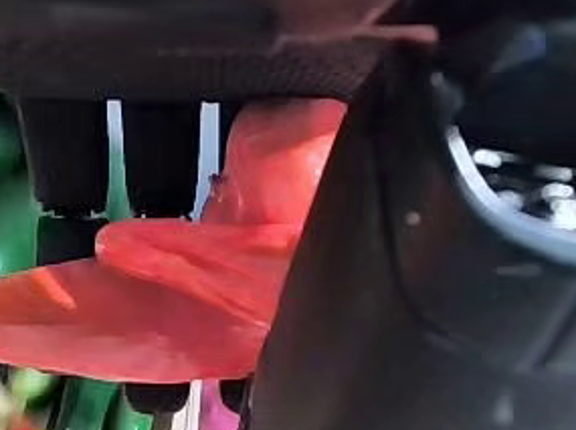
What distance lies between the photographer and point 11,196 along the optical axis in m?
0.333

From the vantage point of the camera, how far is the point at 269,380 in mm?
71

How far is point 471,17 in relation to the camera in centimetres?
5.7

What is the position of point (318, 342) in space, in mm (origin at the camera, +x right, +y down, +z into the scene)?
(3, 13, 62)

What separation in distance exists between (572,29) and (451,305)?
0.080 ft

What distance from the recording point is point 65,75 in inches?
3.28

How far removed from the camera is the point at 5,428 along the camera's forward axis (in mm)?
314

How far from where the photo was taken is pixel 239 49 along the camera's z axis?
69 mm

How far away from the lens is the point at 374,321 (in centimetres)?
5.6

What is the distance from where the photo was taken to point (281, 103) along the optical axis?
10.7cm

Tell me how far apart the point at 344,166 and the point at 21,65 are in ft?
0.146

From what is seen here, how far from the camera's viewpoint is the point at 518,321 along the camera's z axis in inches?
2.11

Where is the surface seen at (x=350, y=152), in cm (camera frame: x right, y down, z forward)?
(0.6, -0.6, 6.0)

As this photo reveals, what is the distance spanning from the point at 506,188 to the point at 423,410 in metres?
0.022

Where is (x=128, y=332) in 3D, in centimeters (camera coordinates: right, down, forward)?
(-2.9, 2.2, 11.0)

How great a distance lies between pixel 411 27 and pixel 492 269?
0.024 meters
